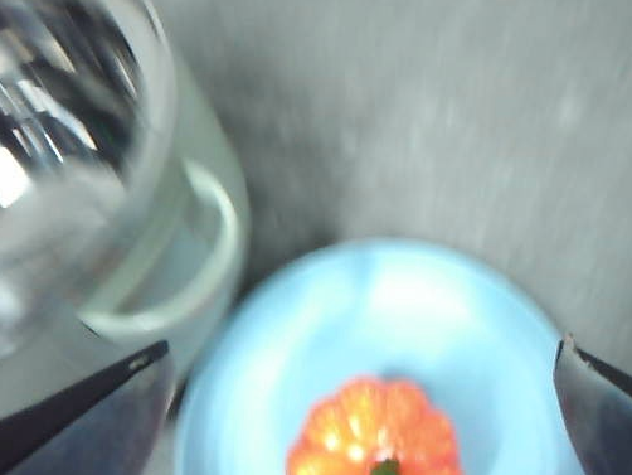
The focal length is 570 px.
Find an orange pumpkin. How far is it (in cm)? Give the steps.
Pixel: (373, 442)
Endpoints: (287, 465), (457, 459)
Span in the image = sqrt((457 - 287)^2 + (465 - 459)^2) = 170 px
Actual span: about 7.2 cm
Distance from the camera = focal length * actual span / span in the image = 570 * 7.2 / 170 = 24.1 cm
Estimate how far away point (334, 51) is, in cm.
41.3
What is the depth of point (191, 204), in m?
0.233
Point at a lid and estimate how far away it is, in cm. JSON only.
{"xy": [62, 74], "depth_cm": 32.0}
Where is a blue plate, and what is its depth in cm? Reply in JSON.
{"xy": [409, 310], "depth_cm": 32.0}
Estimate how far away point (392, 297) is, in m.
0.322
